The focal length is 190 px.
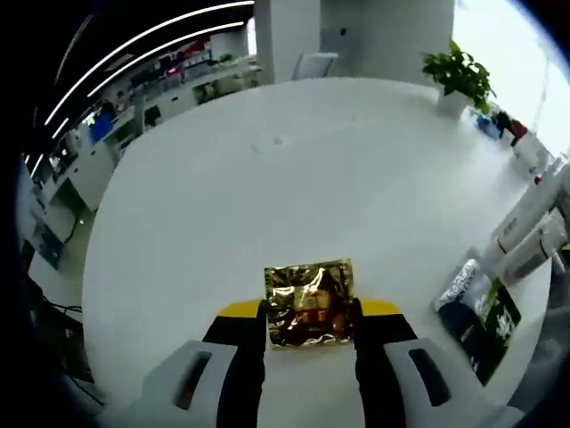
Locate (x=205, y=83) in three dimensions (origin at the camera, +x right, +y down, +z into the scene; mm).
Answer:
(-1066, -1469, 1438)

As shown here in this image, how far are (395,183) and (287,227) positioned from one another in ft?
0.570

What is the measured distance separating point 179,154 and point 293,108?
12.56 inches

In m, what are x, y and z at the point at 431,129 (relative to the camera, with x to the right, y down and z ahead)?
(0.363, -0.254, 0.402)

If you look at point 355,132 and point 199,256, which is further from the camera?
point 355,132

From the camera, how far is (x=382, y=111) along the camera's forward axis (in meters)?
0.451

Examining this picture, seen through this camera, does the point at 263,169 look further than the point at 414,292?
Yes

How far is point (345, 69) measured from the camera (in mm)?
2190

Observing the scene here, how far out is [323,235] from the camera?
0.673 ft

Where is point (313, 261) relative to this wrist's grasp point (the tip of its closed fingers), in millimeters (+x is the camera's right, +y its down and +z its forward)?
(12, -8, 62)

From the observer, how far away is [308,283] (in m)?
0.126

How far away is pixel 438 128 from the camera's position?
41.8 centimetres

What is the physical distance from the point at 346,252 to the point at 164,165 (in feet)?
1.343

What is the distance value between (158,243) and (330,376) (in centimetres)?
25.7

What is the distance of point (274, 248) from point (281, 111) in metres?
0.406

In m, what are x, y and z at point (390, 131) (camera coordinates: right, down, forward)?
(0.198, -0.200, 0.366)

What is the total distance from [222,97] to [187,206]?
66.9 cm

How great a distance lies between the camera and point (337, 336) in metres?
0.110

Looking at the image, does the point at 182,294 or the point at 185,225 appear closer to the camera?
the point at 182,294

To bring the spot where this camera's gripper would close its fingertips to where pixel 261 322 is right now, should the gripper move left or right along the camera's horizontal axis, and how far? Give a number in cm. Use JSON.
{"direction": "left", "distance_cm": 1.9}

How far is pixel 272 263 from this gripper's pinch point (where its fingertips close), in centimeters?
6.9

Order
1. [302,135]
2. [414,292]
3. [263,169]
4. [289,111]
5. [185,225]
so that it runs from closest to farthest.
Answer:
1. [414,292]
2. [185,225]
3. [263,169]
4. [302,135]
5. [289,111]

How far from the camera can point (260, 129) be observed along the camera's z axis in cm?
37.4

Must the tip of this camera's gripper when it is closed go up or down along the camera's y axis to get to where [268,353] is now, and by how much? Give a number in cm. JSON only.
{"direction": "down", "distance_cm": 6.6}

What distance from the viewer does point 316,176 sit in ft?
0.872

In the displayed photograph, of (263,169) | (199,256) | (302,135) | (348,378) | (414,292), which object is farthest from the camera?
(302,135)

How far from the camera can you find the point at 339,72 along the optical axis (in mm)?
2292
